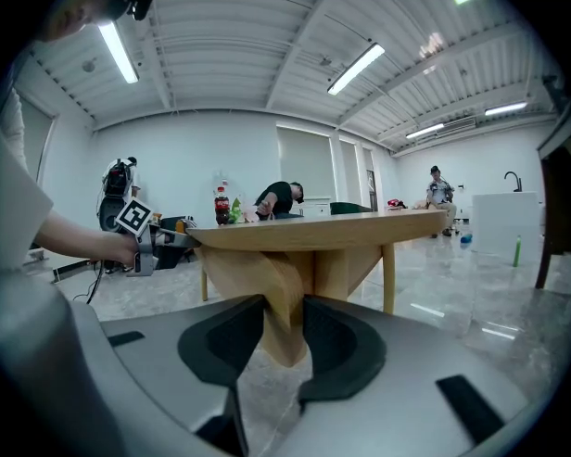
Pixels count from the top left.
What's the as-the-crow-flies distance from point x=195, y=217 to point x=322, y=209? In feet, please. Tell me briefly.
Roughly 7.3 feet in a straight line.
Which is nearest the camera out of point x=238, y=188 and point x=362, y=177? Tell me briefly.
That's point x=238, y=188.
What depth does the camera see point x=195, y=217 at? In feet, please. Tell me briefly.
Around 7.0 feet.
Quick one: depth of point x=398, y=137? In feet, please. Tell me briefly.
11.0 feet from the camera.
Along the viewing direction, how far away is point x=322, y=209? In feet, please. Tell me briefly.
Around 8.1 feet.
Given 4.9 feet, is point x=209, y=175 nearer the camera than that? Write 1 for yes and 0 for no.
0
